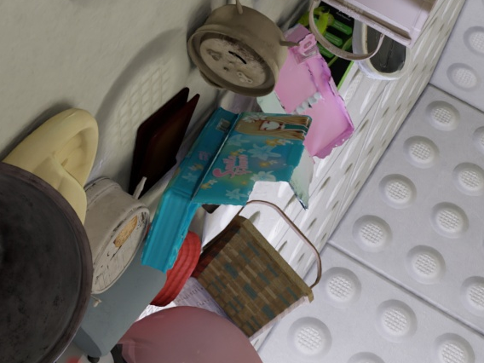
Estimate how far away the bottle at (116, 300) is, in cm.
82.2
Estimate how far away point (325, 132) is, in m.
1.00
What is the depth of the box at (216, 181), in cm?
83.5
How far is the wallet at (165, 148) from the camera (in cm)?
80.4
